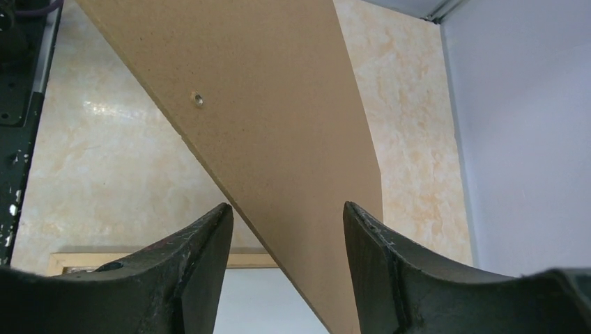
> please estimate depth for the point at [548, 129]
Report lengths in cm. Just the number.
49.8
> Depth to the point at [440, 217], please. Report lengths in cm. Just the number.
56.6
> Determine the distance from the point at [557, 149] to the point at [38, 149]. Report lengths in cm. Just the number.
74.8
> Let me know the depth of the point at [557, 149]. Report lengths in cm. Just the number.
48.4
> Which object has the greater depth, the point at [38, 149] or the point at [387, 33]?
point at [387, 33]
